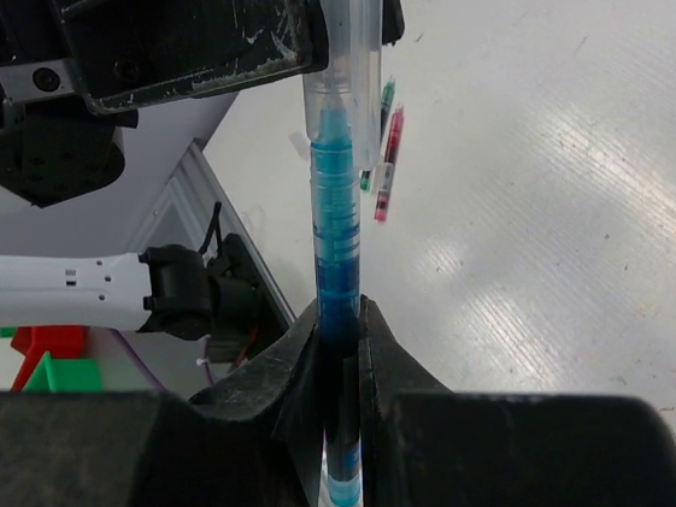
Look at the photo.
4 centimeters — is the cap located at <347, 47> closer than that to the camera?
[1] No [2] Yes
1
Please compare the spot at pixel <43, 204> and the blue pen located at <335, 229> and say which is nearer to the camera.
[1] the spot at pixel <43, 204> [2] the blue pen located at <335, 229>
2
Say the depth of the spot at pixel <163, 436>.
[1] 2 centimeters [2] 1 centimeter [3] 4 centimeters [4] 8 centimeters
3
